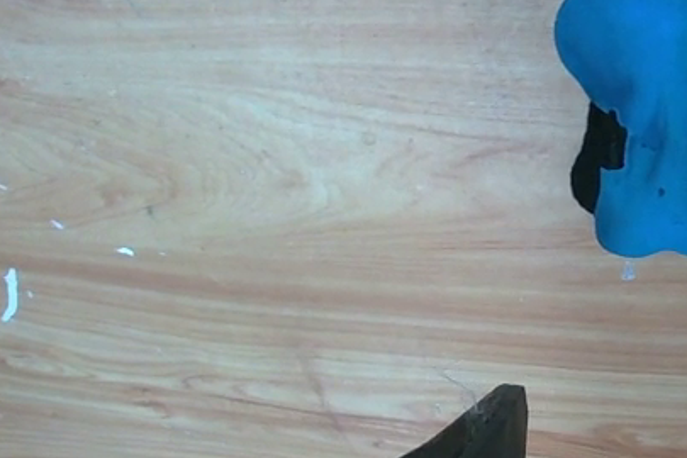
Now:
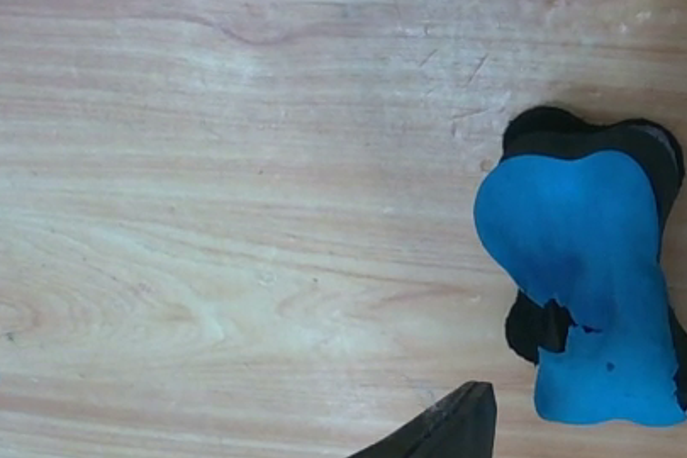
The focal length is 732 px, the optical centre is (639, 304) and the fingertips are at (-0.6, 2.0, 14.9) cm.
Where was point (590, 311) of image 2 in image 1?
[645, 131]
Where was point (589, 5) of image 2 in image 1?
out of view
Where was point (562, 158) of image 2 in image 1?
out of view
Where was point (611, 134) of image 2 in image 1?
out of view
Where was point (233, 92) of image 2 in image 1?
out of view
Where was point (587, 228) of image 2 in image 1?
[645, 47]
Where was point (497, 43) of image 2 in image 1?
out of view
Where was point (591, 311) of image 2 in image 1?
[646, 131]
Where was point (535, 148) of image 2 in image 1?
out of view
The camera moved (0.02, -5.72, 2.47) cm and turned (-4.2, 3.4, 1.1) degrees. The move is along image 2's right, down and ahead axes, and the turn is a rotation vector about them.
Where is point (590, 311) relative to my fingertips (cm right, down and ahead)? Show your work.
In image 1: (645, 131)
Lens distortion: small
With the camera's turn undone = (645, 131) rotated by (4.2, -3.4, -1.1) degrees = (597, 73)
Parallax in y = 73 - 311 = -238 px
Pixels from centre = 73 - 304 = -231 px
Depth = (focal length * move down - pixels from centre * move ahead) / parallax = (732 * (-5.72) - (-231) * 2.47) / (-238) = (-4187.04 - (-570.57)) / (-238) = -3616.47 / (-238) = 15.2 cm
Right of the camera = (x - centre x) * depth / focal length = (590 - 639) * 15.2 / 732 = -1.0 cm
Down from the camera = (y - centre y) * depth / focal length = (311 - 304) * 15.2 / 732 = 0.1 cm
Offset = (right, down, depth) - fingertips = (-1.0, 0.1, 15.2) - (-0.6, 2.0, 14.9) = (-0.4, -1.9, 0.3) cm
If I closed now, would that point be between the fingertips? no
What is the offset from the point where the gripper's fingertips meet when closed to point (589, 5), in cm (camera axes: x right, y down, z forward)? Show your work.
In image 1: out of view, so can't triangulate
Depth by eye: about 13.4 cm
Right of the camera = (x - centre x) * depth / focal length = (589 - 639) * 13.4 / 732 = -0.9 cm
Down from the camera = (y - centre y) * depth / focal length = (5 - 304) * 13.4 / 732 = -5.5 cm
Offset = (right, down, depth) - fingertips = (-0.9, -5.5, 13.4) - (-0.6, 2.0, 14.9) = (-0.3, -7.5, -1.5) cm
If I closed now, would that point be between the fingertips? no
